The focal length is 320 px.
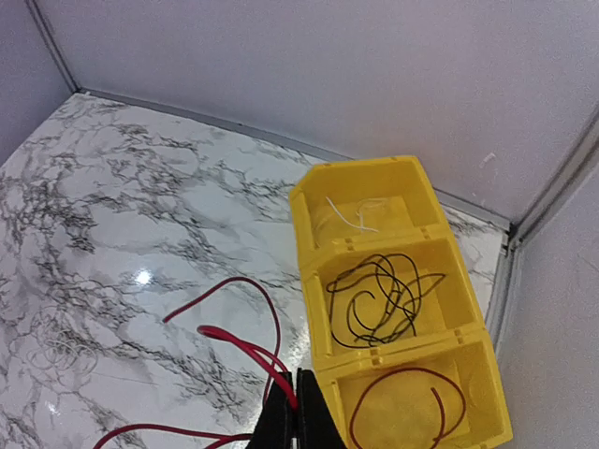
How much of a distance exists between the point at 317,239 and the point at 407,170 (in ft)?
0.503

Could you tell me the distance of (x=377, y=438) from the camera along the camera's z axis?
0.951 ft

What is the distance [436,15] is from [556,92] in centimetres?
16.5

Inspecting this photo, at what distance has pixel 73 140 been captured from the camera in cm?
62.7

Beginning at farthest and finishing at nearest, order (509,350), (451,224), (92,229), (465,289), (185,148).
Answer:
(185,148)
(92,229)
(451,224)
(509,350)
(465,289)

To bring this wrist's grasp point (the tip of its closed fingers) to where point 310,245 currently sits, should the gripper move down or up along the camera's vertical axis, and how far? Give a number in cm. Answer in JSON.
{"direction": "up", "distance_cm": 2.4}

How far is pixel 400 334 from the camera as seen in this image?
35.2cm

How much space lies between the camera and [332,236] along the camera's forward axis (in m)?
0.433

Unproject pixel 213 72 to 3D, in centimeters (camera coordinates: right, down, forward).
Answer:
(-13.8, -26.4, 51.8)

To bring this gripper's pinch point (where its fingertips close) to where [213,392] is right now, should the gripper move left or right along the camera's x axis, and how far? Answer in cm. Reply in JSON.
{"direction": "left", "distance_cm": 9.1}

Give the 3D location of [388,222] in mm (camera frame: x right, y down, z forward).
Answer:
(136, 0, 440)

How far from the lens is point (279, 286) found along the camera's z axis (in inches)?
15.83

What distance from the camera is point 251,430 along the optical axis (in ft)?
1.002

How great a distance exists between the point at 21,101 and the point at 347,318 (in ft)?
3.318

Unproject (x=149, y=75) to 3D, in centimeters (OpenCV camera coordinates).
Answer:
(-30.8, -31.7, 60.3)

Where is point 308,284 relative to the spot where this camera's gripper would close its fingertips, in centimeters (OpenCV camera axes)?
(1.8, 1.9, 26.7)

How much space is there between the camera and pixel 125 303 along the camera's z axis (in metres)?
0.399

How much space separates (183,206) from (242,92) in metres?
0.221

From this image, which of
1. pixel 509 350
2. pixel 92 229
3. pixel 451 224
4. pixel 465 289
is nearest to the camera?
pixel 465 289

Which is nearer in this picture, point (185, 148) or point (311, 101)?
point (311, 101)

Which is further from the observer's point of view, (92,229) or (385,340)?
(92,229)

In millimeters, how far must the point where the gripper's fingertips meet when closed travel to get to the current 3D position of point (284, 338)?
285

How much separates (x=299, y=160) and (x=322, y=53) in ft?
0.592

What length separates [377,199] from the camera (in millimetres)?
459

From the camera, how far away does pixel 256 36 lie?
41.9cm

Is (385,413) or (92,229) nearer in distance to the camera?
(385,413)

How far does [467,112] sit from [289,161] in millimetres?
284
